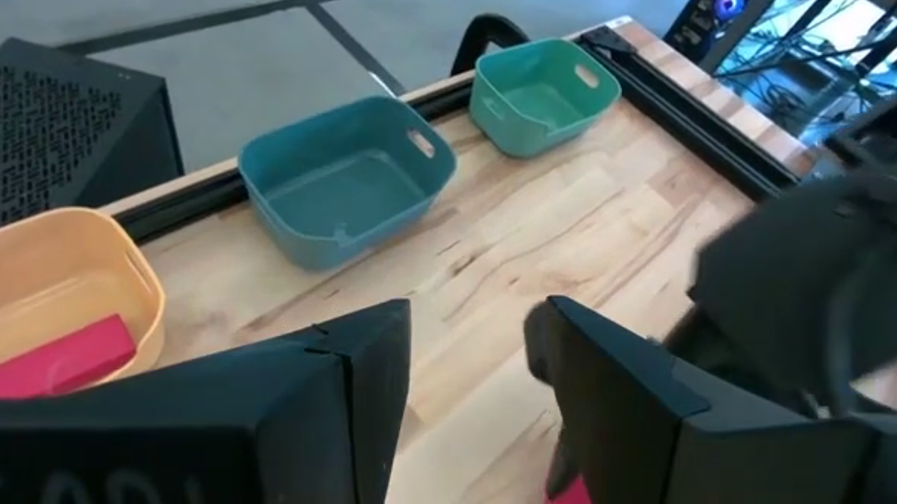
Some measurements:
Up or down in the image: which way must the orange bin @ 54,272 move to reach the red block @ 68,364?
down
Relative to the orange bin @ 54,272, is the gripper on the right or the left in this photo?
right
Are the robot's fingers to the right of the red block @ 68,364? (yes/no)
yes
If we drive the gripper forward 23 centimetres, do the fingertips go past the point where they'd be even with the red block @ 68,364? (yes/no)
yes
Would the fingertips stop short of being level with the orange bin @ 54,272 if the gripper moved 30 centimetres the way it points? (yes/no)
no
